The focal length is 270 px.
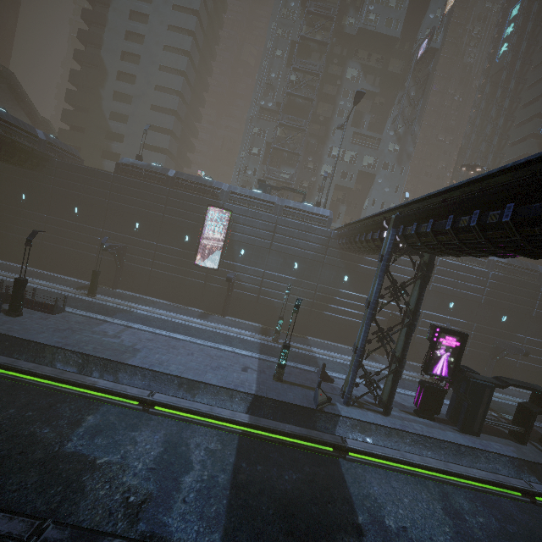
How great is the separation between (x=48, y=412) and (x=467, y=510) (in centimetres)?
1911

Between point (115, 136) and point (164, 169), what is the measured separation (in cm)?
2065

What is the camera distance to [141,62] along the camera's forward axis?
136 feet

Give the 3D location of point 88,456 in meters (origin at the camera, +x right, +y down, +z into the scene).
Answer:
(-6.86, 6.95, 10.18)

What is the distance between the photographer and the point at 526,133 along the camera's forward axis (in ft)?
135

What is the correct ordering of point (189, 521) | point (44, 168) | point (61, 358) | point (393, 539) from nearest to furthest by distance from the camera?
point (189, 521) → point (393, 539) → point (61, 358) → point (44, 168)

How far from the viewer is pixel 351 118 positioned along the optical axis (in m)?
42.2

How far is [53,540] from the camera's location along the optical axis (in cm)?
681

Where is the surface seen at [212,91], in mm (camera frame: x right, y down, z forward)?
(-15292, -47216, 71438)

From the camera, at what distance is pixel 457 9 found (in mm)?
64688

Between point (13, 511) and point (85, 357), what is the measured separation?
8.74 meters

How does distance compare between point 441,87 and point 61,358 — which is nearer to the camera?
point 61,358

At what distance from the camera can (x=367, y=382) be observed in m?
17.7

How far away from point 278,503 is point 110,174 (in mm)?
31606

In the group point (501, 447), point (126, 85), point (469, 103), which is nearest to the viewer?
point (501, 447)

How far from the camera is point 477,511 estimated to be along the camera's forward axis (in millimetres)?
12297

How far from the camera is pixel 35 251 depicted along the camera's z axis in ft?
96.4

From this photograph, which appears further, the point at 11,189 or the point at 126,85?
the point at 126,85

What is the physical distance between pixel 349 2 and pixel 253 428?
5551 centimetres

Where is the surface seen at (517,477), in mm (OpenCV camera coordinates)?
(13759, 11533, 15156)

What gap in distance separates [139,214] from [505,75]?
62297 mm

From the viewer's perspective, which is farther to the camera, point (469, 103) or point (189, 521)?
point (469, 103)

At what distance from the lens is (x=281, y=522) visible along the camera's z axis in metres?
9.53
